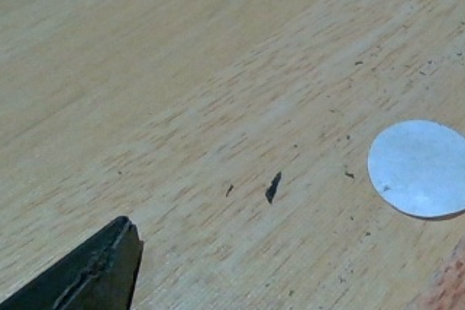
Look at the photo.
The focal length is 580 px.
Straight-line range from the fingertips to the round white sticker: 1.0 inches.
